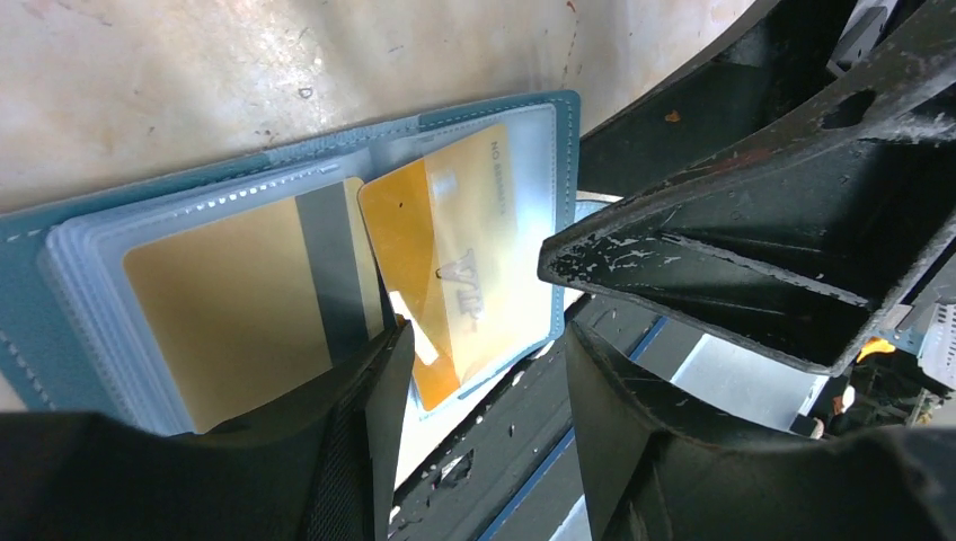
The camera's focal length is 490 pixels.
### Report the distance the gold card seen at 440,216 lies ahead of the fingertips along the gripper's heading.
about 2.5cm

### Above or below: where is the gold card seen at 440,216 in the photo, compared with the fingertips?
above

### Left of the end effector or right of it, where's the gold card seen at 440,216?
left

